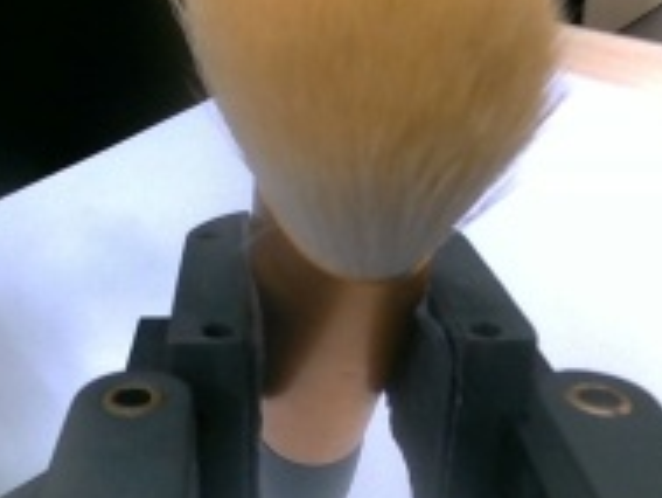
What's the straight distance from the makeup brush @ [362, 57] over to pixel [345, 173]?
That's roughly 1.0 cm.
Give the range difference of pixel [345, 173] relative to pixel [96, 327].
-32.2 cm, approximately.
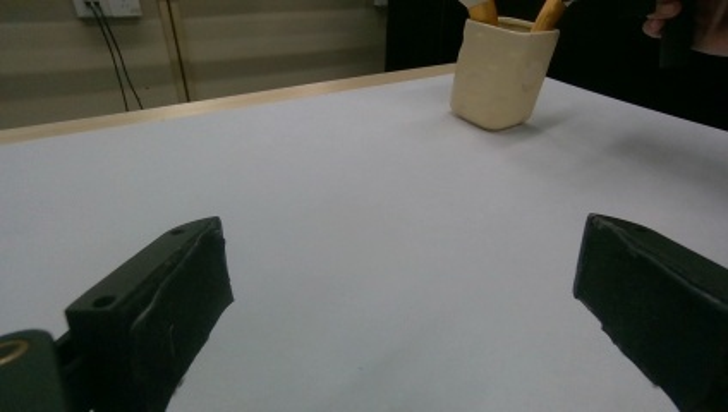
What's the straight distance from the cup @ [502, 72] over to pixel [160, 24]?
That's roughly 128.0 cm.
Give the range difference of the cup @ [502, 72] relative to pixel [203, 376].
21.8 cm, approximately.
